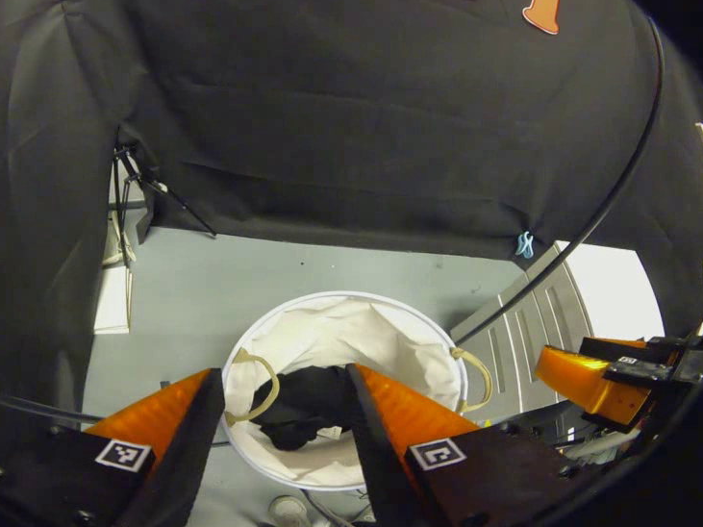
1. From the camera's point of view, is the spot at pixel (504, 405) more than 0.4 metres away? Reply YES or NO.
YES
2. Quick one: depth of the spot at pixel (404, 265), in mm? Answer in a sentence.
The distance between the lens and the spot at pixel (404, 265) is 1207 millimetres.
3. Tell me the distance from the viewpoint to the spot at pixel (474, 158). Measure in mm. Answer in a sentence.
From where the picture was taken, the spot at pixel (474, 158) is about 826 millimetres away.
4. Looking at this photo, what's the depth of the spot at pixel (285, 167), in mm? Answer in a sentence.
The camera is separated from the spot at pixel (285, 167) by 878 millimetres.
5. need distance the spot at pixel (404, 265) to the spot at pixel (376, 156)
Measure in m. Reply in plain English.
Straight-line distance, the spot at pixel (404, 265) to the spot at pixel (376, 156): 0.522 metres.
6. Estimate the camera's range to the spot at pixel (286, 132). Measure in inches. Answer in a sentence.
The distance from the camera to the spot at pixel (286, 132) is 30.0 inches.
